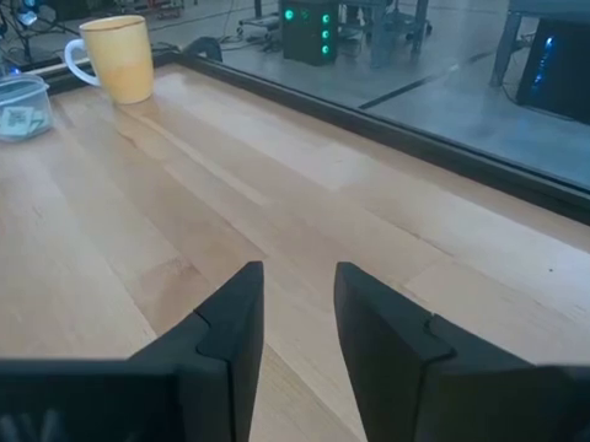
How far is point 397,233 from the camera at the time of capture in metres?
0.31

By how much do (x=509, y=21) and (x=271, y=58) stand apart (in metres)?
1.86

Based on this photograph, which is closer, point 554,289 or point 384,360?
point 384,360

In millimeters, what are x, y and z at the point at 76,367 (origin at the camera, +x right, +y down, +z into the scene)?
(-19, 13, 33)

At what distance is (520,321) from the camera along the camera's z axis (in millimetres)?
245

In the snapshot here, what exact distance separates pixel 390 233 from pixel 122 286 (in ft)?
0.66

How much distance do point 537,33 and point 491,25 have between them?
2.633 feet

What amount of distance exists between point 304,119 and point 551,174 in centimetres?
26.1

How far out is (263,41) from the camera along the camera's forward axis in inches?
146.57

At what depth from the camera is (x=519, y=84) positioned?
2786 mm

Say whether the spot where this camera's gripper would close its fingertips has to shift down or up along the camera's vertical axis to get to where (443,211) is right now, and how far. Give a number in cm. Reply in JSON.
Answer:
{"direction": "up", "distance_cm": 2.6}

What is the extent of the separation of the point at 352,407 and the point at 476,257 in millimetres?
146

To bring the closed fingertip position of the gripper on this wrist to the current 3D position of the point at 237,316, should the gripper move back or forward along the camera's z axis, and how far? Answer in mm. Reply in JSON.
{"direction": "back", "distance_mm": 38}

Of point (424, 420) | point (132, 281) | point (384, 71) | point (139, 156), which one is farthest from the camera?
point (384, 71)

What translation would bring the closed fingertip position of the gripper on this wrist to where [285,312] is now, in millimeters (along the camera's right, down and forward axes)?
(-8, 40, 143)

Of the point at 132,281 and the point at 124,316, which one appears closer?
the point at 124,316

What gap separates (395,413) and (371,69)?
3.54 m

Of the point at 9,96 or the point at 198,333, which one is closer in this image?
the point at 198,333

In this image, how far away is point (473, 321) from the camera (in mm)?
246

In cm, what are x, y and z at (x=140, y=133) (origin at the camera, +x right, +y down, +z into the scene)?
(-19.1, -10.9, 47.9)

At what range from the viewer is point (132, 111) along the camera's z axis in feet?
1.76

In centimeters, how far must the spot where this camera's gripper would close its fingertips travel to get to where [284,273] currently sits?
17.3

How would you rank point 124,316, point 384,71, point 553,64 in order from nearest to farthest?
1. point 124,316
2. point 553,64
3. point 384,71

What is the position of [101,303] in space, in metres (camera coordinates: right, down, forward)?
(-0.132, 0.056, 0.261)

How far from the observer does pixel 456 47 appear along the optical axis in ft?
11.18

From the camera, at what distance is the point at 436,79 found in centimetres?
309.8

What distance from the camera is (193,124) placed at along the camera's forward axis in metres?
0.49
